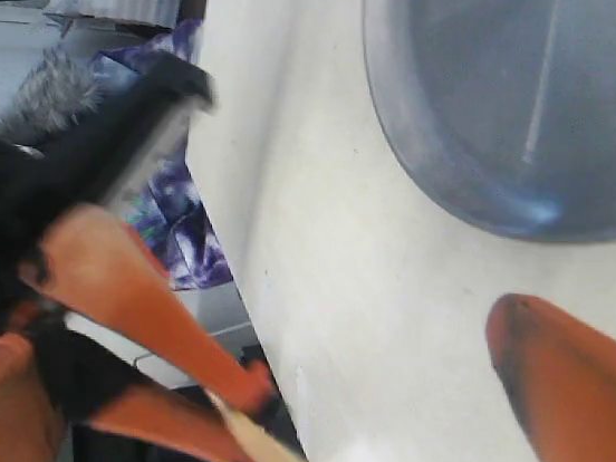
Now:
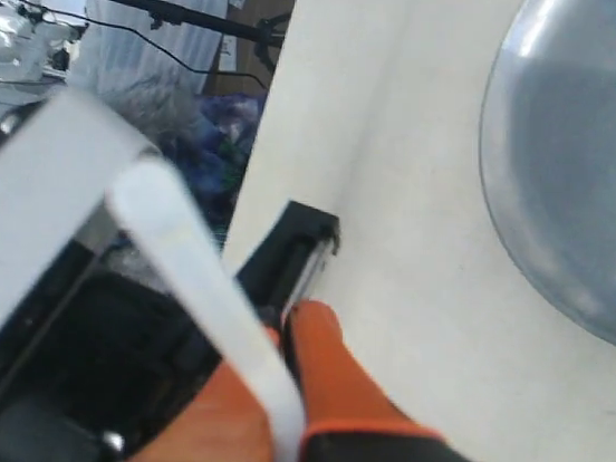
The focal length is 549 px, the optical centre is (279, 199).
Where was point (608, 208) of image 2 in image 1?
[470, 63]
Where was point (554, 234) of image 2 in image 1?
[423, 102]
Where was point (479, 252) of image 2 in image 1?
[369, 131]
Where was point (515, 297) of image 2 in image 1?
[396, 176]
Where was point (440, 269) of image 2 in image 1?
[340, 153]
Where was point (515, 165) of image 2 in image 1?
[391, 25]
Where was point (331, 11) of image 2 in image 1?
out of view
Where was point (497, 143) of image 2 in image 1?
[375, 0]
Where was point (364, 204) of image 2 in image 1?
[283, 90]
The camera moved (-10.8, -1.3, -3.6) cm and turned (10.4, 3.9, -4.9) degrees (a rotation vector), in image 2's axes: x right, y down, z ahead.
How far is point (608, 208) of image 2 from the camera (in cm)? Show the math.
Match in image 1: (470, 63)
Lens distortion: small
With the camera's turn undone = (470, 63) rotated by (-10.4, -3.9, 4.9) degrees = (431, 181)
Disparity in x = 431 - 608 = -177 px
Pixels from centre = 431 - 279 = 152 px
Depth = (focal length * move right - pixels from centre * move ahead) / disparity = (549 * (-10.8) - 152 * (-3.6)) / (-177) = (-5929.2 - (-547.2)) / (-177) = -5382 / (-177) = 30.4 cm
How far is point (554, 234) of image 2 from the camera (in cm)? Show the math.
Match in image 1: (423, 102)
Lens distortion: small
With the camera's turn undone = (423, 102) rotated by (-10.4, -3.9, 4.9) degrees = (385, 214)
Disparity in x = 385 - 554 = -169 px
Pixels from centre = 385 - 279 = 106 px
Depth = (focal length * move right - pixels from centre * move ahead) / disparity = (549 * (-10.8) - 106 * (-3.6)) / (-169) = (-5929.2 - (-381.6)) / (-169) = -5547.6 / (-169) = 32.8 cm
